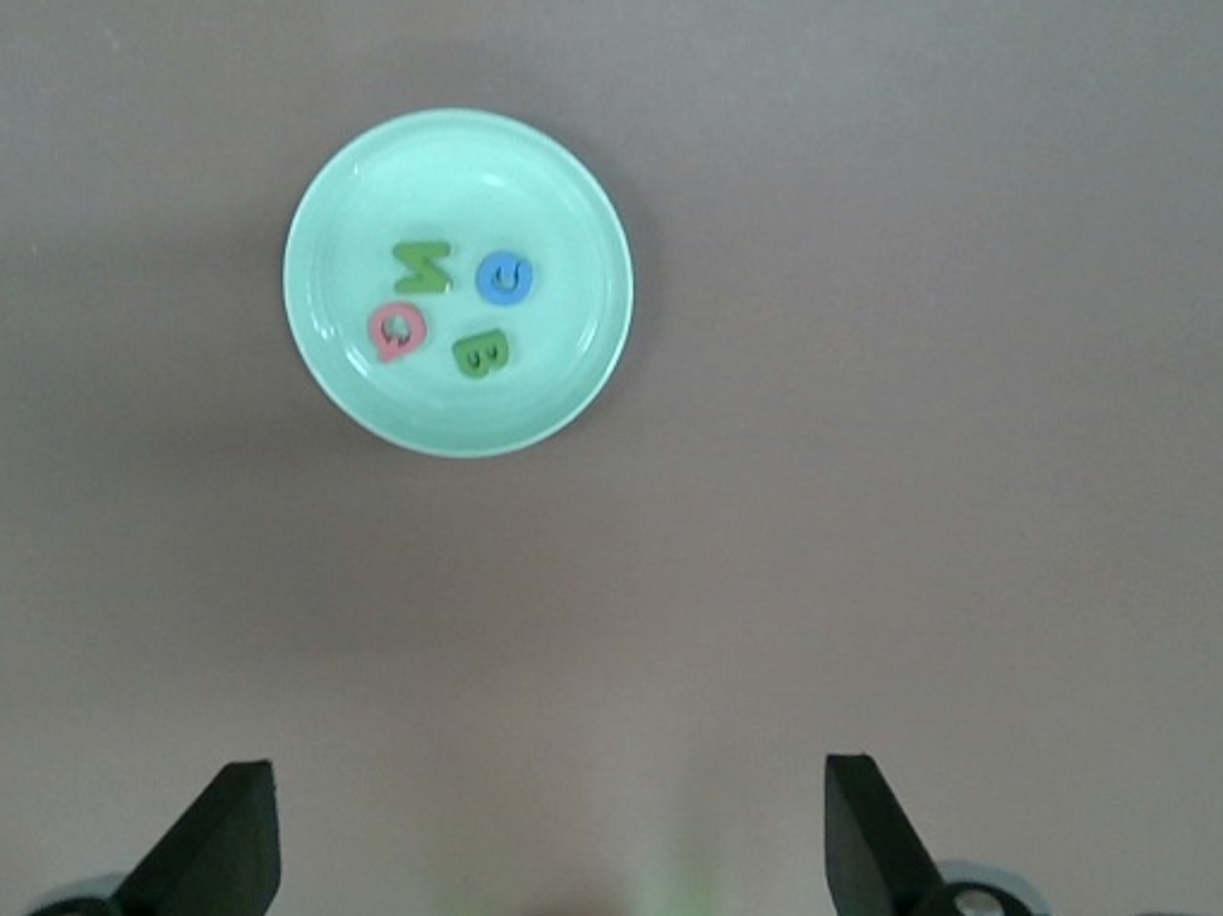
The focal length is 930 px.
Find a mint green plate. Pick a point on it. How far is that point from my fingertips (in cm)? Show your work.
Where the fingertips would meet: at (551, 773), depth ~ 16.4 cm
Mint green plate: at (459, 269), depth ~ 54.8 cm
Ahead = object depth - fingertip depth = 54.8 - 16.4 = 38.4 cm
Right of the fingertips ~ -7.9 cm
Down from the fingertips ~ -15.7 cm
Distance = sqrt(ahead**2 + right**2 + down**2) = sqrt(38.4**2 + (-7.9)**2 + (-15.7)**2) = 42.2 cm
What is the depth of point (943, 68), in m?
0.526
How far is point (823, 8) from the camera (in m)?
0.513
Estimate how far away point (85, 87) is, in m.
0.509
